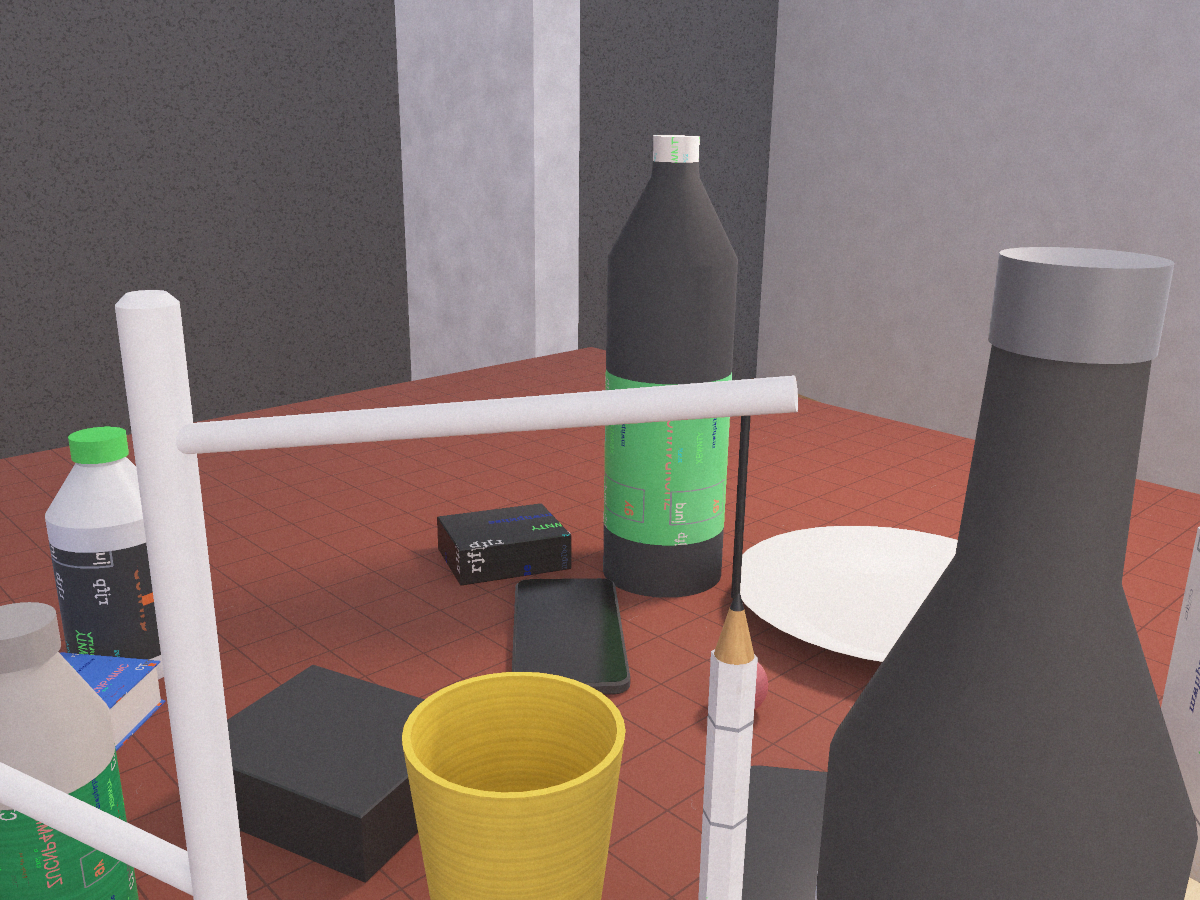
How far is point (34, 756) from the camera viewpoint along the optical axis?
0.367 metres

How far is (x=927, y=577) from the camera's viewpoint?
2.489 ft

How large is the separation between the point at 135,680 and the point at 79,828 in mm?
355

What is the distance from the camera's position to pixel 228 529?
33.19 inches

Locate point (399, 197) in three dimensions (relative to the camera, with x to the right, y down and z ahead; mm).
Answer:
(-700, -882, 3635)

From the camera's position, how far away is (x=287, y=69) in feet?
10.991

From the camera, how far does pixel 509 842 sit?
34.5cm

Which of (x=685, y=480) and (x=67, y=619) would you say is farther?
(x=685, y=480)

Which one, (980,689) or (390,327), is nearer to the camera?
(980,689)

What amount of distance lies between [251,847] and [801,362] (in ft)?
13.073

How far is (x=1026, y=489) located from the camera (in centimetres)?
19.7

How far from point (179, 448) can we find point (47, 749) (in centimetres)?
22.8

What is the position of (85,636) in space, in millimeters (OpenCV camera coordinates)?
(-296, 107, 600)

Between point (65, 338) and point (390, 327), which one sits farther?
point (390, 327)

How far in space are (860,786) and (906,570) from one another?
0.575 metres

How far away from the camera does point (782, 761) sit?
1.806 feet

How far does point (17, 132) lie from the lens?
3055mm
